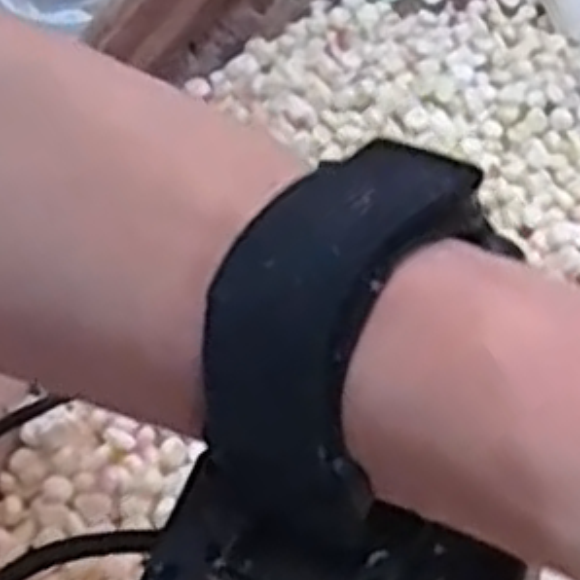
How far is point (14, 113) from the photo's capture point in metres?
0.201

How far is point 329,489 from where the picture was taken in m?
0.182

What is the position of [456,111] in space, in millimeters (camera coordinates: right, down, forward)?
(68, -73, 502)

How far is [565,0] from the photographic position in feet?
1.762

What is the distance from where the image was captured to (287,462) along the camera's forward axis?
0.185 meters

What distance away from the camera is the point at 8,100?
0.201 meters

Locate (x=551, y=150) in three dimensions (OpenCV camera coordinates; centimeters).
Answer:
(10.6, -5.6, 49.3)

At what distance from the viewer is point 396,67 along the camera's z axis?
20.21 inches

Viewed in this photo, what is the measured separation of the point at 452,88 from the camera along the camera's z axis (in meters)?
0.509

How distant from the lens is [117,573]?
39.7cm

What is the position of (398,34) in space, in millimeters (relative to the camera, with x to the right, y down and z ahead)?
(47, -111, 537)

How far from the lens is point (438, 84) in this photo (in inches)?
20.05
